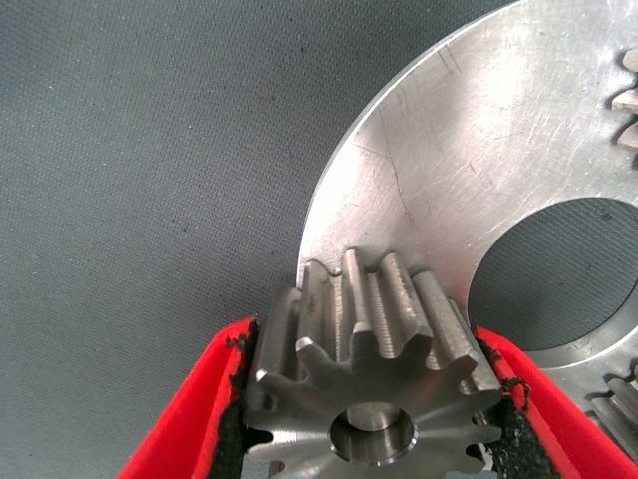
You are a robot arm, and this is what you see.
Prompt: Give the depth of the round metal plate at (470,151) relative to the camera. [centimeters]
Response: 8.3 cm

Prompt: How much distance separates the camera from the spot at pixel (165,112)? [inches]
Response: 3.4 in

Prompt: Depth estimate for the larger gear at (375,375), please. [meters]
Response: 0.067 m

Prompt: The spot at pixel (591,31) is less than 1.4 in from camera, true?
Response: no

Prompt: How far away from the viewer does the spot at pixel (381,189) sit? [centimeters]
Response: 8.6 cm

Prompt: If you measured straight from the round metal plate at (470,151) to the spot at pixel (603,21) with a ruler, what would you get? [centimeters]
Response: 3.3 cm

